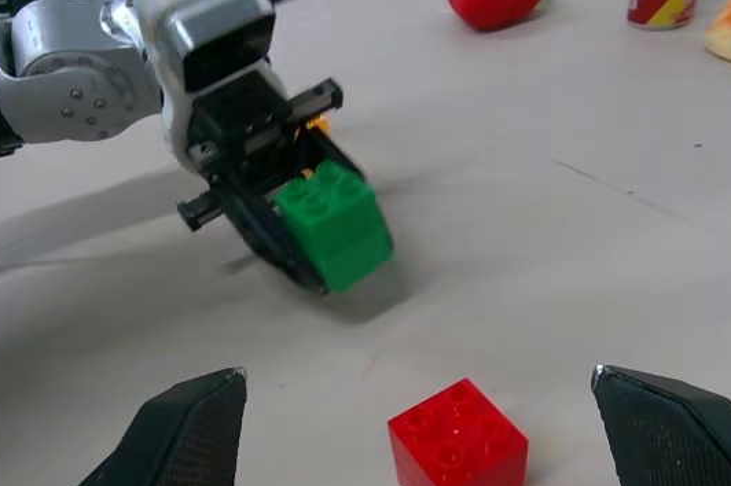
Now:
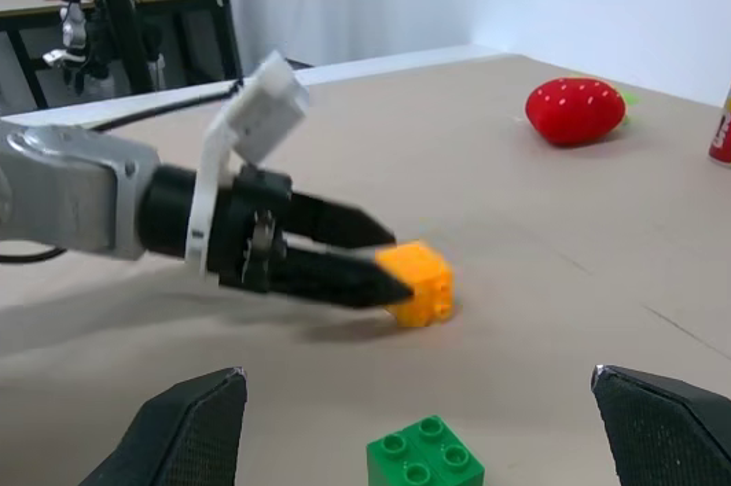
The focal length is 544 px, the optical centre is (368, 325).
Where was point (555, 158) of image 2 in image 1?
[482, 41]
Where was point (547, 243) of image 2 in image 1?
[472, 121]
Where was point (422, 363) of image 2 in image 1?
hidden
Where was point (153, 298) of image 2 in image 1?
[99, 222]
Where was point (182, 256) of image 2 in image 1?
moved
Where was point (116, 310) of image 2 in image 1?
[65, 238]
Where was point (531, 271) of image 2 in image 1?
[457, 147]
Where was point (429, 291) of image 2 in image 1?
moved
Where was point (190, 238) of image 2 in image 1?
moved
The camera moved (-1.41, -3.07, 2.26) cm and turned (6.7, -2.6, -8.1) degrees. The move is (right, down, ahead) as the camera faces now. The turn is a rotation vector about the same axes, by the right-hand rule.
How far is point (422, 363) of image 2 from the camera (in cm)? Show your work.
Same point in image 1: hidden, so can't triangulate
Depth ≈ 27.8 cm
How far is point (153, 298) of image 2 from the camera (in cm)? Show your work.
Same point in image 1: (99, 222)
Lens distortion: small
Without the rotation = (99, 222) rotated by (-6.7, 2.6, 8.1) degrees = (146, 254)
Shift in y = 254 − 298 = -44 px
Pixels from centre = 254 − 325 = -71 px
Depth = (focal length × move down − pixels from centre × move ahead) ÷ shift = (544 × (-3.07) − (-71) × 2.26) ÷ (-44) = (-1670.08 − (-160.46)) ÷ (-44) = -1509.62 ÷ (-44) = 34.3 cm
